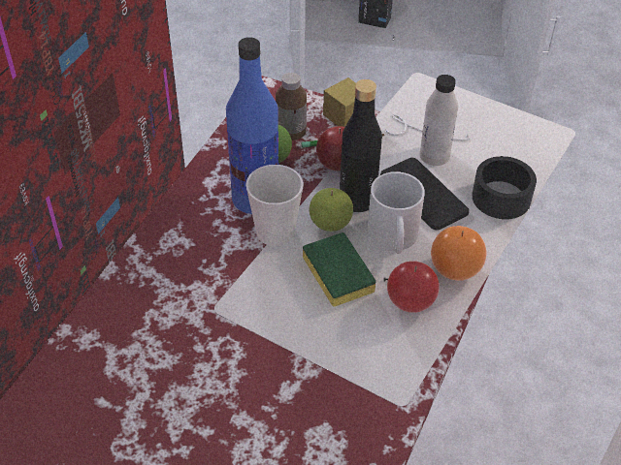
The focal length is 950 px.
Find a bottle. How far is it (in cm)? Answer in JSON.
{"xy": [292, 106], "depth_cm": 155.7}
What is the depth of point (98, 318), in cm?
135.4
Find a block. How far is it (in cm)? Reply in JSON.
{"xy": [340, 102], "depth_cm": 159.6}
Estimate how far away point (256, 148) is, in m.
1.392
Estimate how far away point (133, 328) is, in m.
1.342
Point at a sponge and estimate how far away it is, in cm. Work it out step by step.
Pixel: (339, 269)
Edge pixels: (317, 281), (359, 256)
Apparent span = sqrt((359 - 317)^2 + (281 - 256)^2) = 49 px
Real span: about 7.5 cm
Depth = focal length * real span / apparent span = 950 * 7.5 / 49 = 145.4 cm
